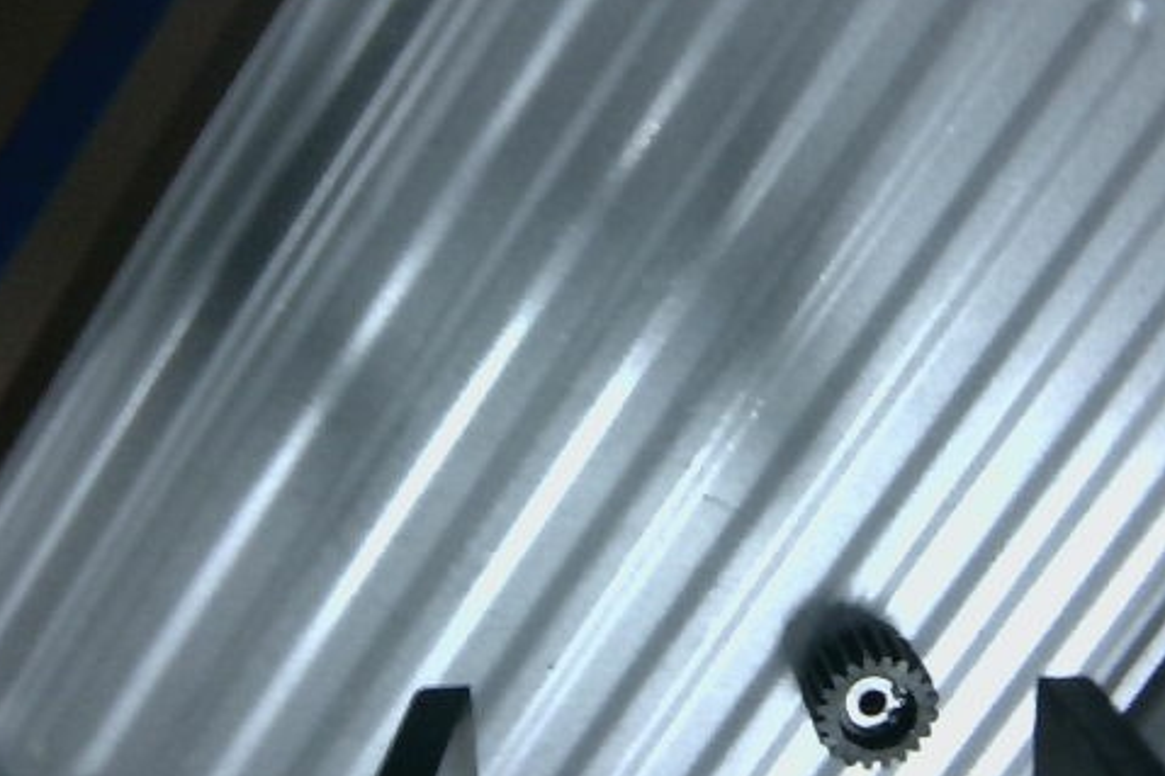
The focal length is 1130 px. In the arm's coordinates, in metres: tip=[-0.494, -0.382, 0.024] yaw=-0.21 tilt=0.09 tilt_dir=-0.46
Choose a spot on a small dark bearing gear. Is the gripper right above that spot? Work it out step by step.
Small dark bearing gear: at (869, 694)
Going straight down, the gripper lands at: (716, 621)
Offset right in the picture: about 0.025 m
Offset up in the picture: about -0.013 m
Picture right, in the arm's axes = (cos(yaw), sin(yaw)) = (cos(-0.21), sin(-0.21)) = (0.978, -0.208)
Picture up, in the arm's axes = (-sin(yaw), cos(yaw)) = (0.208, 0.978)
Move = offset right * picture right + offset up * picture up = 0.025 * (0.978, -0.208) + (-0.013) * (0.208, 0.978) = (0.022, -0.018) m
New position = tip + move = (-0.494, -0.382) + (0.022, -0.018) = (-0.472, -0.400) m
Length of the move = sqrt(0.022^2 + (-0.018)^2) = 0.028 m
Lined up (within 0.02 m)? 0.028 >= 0.02, so no
